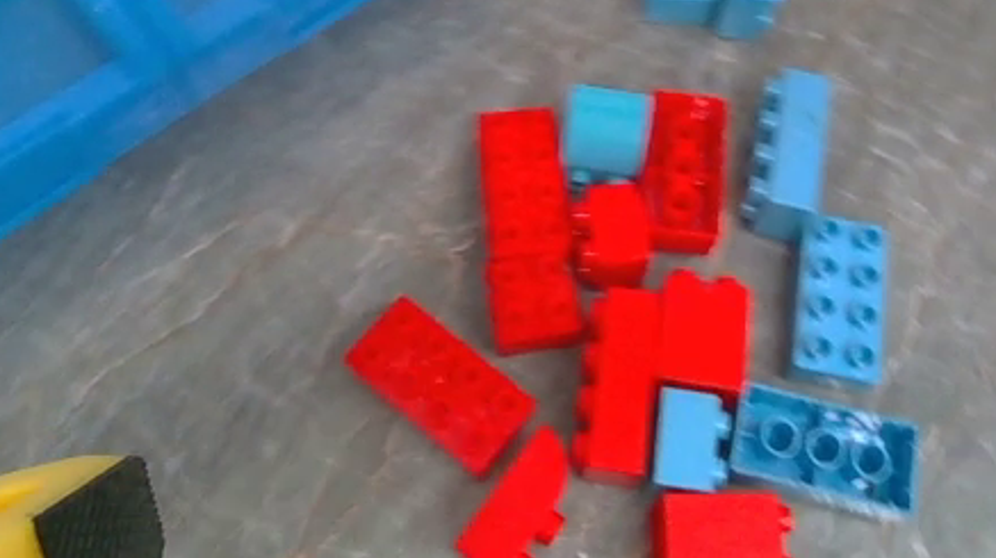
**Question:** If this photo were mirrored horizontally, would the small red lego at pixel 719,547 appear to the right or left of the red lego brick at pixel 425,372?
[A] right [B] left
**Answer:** B

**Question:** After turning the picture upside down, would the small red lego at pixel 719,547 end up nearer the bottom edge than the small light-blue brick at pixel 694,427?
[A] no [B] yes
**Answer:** A

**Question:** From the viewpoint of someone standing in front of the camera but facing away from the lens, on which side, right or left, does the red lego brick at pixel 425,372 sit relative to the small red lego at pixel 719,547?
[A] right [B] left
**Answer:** B

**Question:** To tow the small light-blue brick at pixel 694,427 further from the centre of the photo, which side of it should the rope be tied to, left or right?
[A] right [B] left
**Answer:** A

